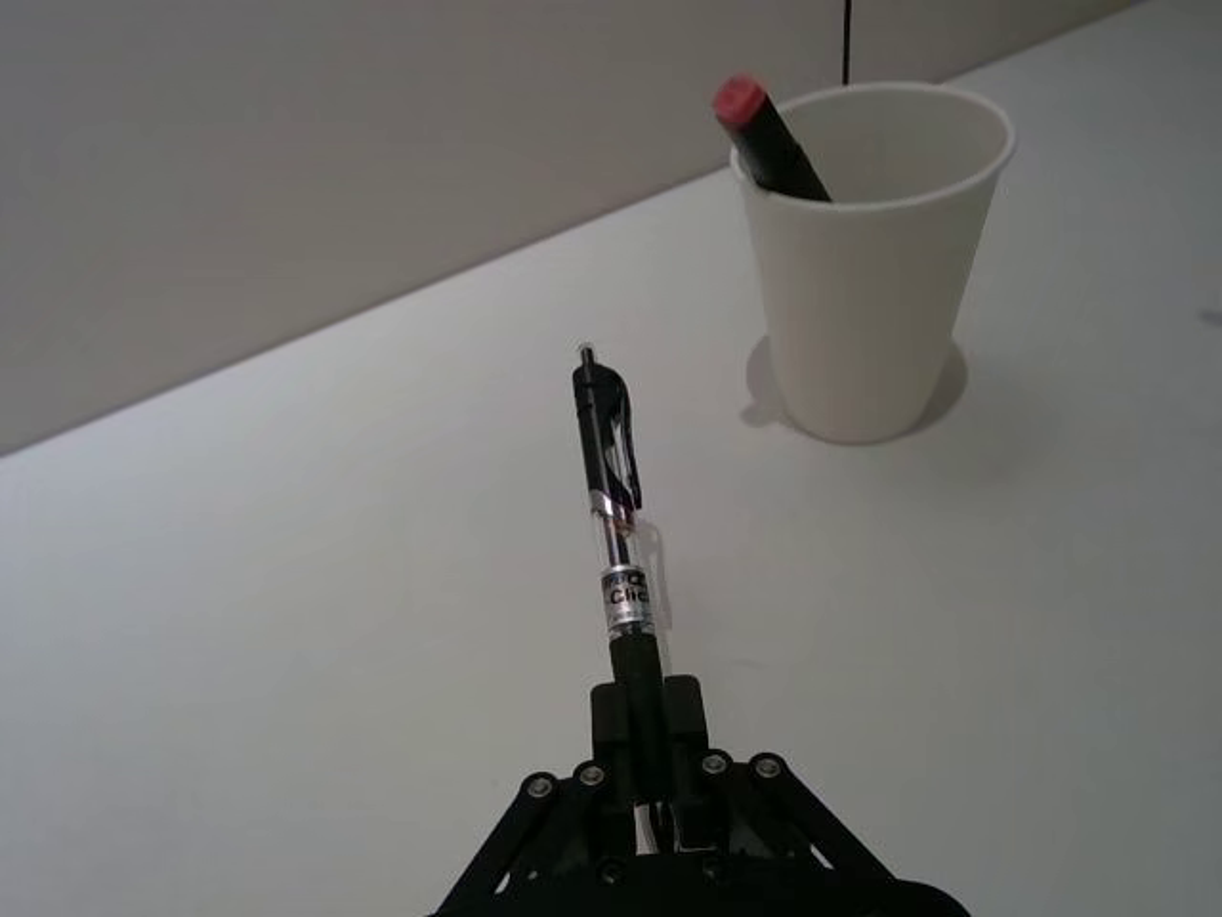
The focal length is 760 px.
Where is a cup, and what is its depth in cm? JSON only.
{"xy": [863, 272], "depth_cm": 24.9}
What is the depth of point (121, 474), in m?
0.359
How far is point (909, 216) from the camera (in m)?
0.233
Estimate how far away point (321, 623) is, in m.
0.283
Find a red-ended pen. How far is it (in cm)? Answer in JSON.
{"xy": [770, 153], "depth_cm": 24.2}
